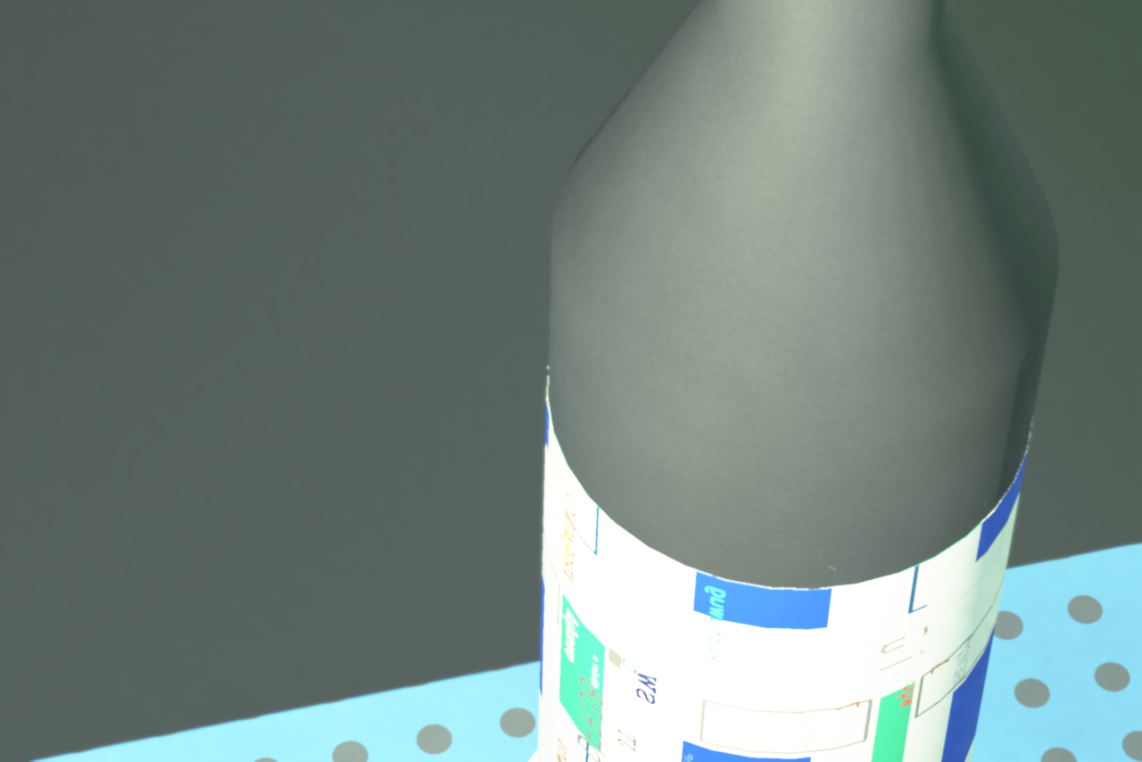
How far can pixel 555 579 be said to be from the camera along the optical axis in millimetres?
639

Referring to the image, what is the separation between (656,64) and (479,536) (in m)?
1.405

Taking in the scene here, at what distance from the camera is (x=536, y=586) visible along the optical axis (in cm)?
195.0

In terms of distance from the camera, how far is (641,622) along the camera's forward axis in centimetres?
61.6

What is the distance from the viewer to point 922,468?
1.899 ft

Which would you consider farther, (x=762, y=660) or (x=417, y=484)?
(x=417, y=484)

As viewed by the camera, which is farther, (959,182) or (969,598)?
(969,598)

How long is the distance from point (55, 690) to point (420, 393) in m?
0.252

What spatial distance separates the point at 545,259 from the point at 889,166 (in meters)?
1.534

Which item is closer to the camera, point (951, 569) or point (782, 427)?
point (782, 427)

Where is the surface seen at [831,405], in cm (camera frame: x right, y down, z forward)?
(3.7, 0.4, 56.5)

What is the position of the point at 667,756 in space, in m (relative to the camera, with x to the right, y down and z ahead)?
(0.016, 0.061, 0.639)

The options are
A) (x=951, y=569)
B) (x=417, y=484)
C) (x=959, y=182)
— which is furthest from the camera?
(x=417, y=484)

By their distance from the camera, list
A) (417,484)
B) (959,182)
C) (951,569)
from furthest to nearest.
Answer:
1. (417,484)
2. (951,569)
3. (959,182)

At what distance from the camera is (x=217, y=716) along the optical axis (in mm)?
1899

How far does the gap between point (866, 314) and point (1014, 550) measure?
4.678 feet

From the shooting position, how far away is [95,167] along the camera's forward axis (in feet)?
6.939

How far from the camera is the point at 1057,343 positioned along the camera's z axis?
2.053 metres

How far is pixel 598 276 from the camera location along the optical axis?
575 millimetres

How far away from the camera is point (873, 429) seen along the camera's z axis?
1.862 ft

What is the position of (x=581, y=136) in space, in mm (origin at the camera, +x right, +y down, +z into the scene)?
(6, -132, 2136)

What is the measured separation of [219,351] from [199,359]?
0.038 feet

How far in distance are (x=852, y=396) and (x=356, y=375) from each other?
1474 mm
